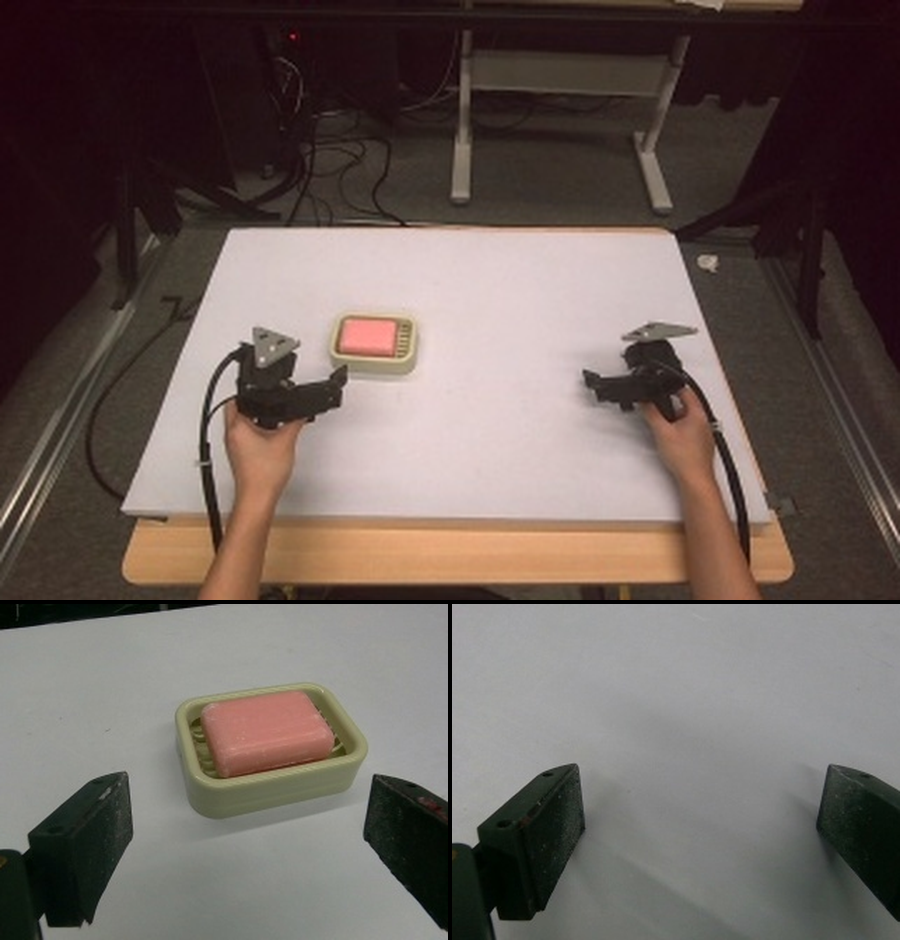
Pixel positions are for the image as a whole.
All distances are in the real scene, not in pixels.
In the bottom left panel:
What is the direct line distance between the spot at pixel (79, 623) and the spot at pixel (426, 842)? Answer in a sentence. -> They're about 15.5 in apart.
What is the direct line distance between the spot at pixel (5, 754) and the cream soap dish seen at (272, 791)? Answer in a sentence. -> They're about 7.9 in apart.
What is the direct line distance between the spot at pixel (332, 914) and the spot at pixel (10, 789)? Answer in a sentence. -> They're about 8.8 in apart.
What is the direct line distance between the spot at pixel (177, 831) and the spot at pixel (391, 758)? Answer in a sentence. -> They're about 6.9 in apart.
